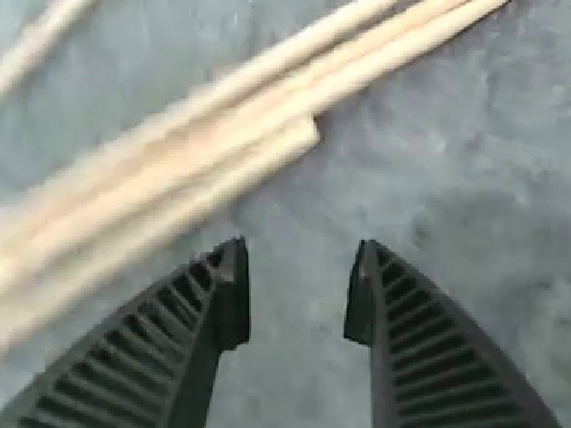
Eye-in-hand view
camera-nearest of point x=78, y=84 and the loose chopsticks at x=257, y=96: loose chopsticks at x=257, y=96
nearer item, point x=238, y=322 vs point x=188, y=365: point x=188, y=365
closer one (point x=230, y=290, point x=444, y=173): point x=230, y=290
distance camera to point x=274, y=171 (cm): 17.9
